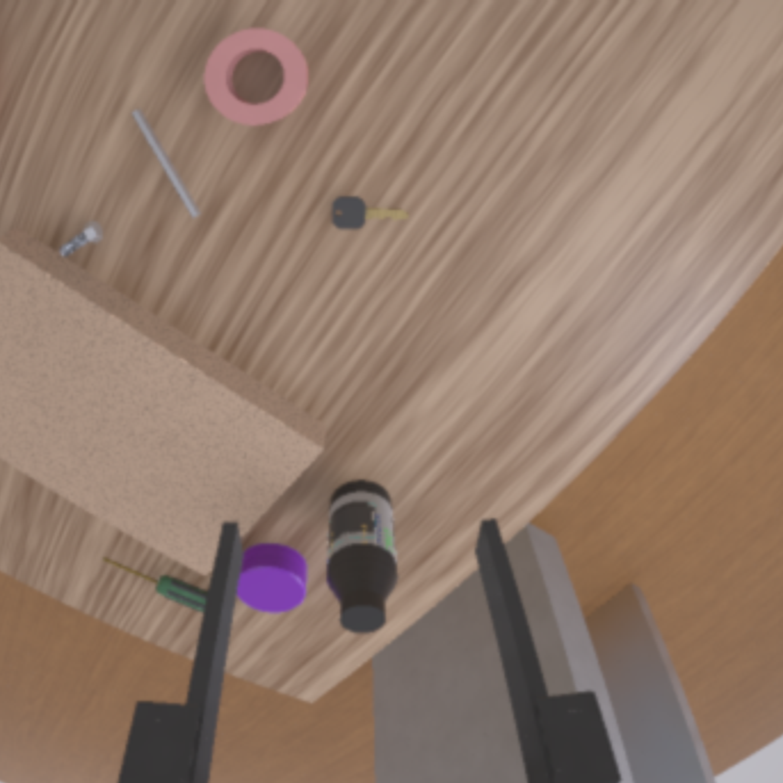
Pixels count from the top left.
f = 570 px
### Relative to my fingertips, how far to the side is the bottle?
Right by 1.1cm.

### Please report the distance between the fingertips and the roll of tape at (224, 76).
25.0cm.

### What's nearer the fingertips, the spot at (400, 453) or the cylinder?
The spot at (400, 453).

### Is the box located at (119, 407) less than 60cm from where the fingers end? Answer yes or no.
Yes.

